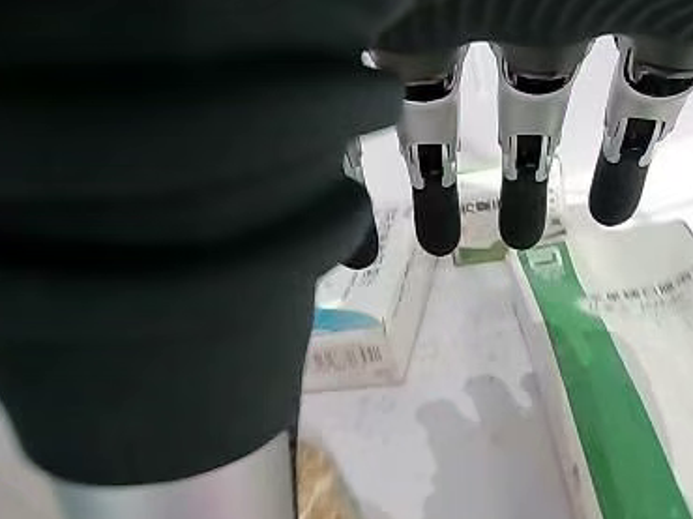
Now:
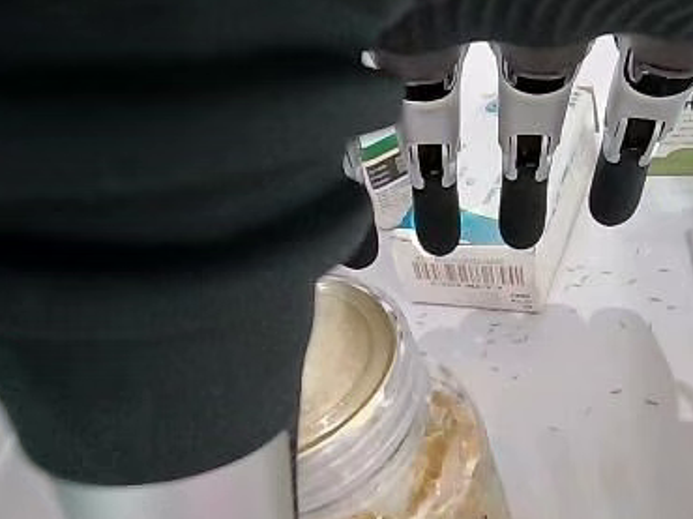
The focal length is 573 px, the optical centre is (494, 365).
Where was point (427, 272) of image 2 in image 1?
hidden
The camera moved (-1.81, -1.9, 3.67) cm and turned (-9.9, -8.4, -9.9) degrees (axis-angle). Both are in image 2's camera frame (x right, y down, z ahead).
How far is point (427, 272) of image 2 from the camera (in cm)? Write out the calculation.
Same point in image 1: hidden, so can't triangulate
Estimated depth ≈ 20.6 cm
